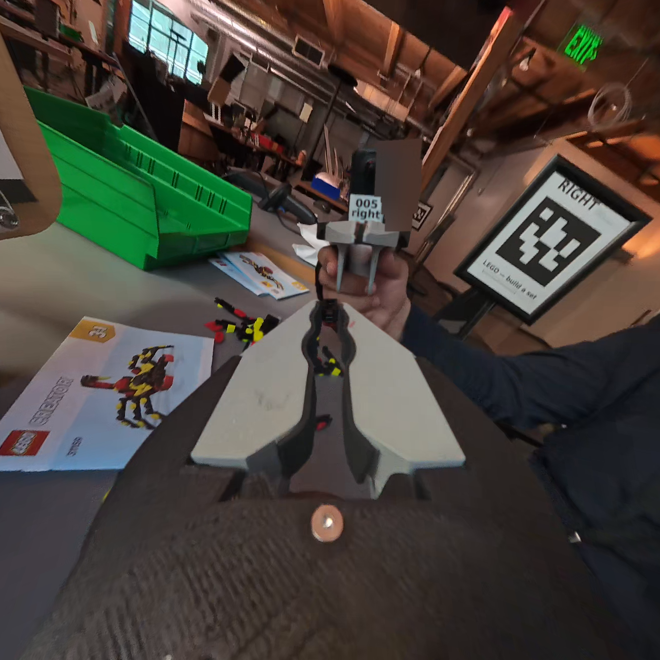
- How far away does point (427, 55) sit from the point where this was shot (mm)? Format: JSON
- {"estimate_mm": 4263}
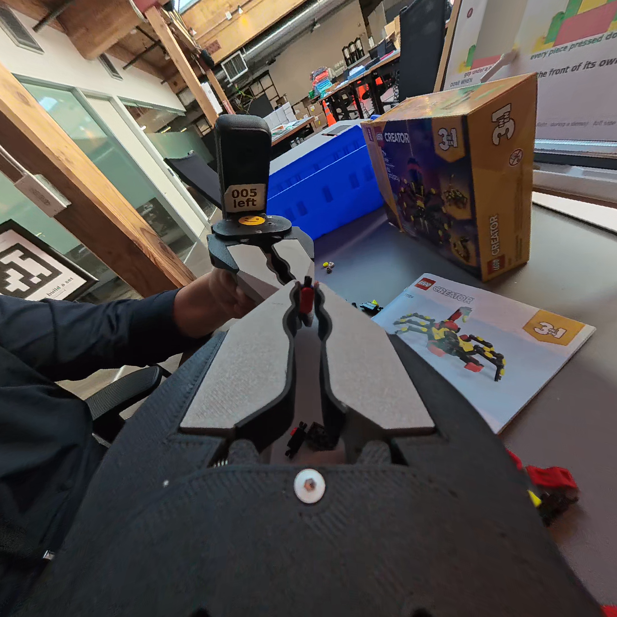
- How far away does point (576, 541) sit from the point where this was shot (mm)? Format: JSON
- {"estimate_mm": 115}
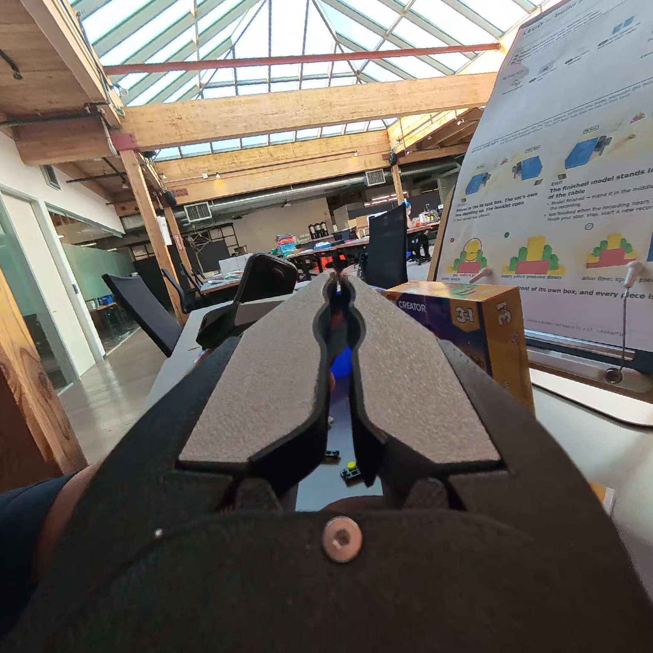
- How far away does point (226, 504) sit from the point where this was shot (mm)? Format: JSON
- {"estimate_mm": 62}
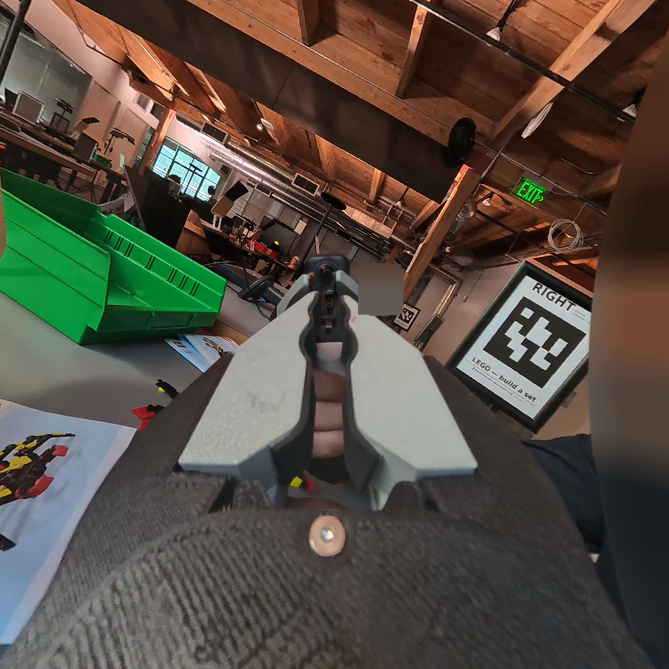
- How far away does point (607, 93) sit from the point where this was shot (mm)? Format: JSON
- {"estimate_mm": 2471}
